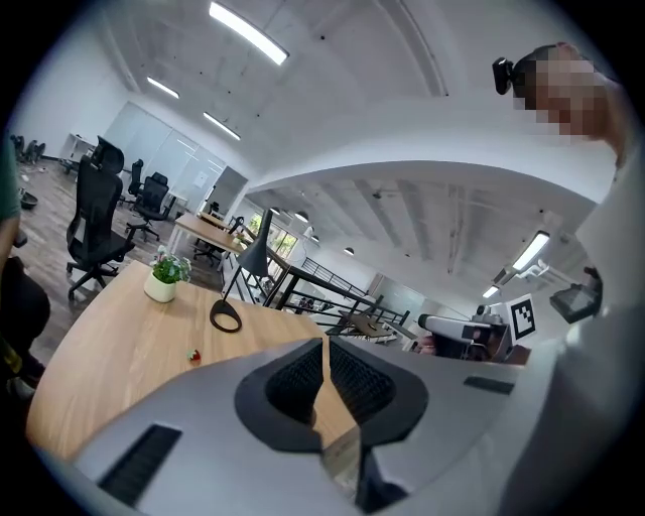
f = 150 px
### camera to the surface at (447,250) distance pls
It's roughly 384.5 centimetres from the lens.

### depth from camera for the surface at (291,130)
It's roughly 303.8 centimetres from the lens.

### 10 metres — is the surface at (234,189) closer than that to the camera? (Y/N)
Y

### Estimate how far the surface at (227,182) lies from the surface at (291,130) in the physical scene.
Straight line: 291.4 centimetres.

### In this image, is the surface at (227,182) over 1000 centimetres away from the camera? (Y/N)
N

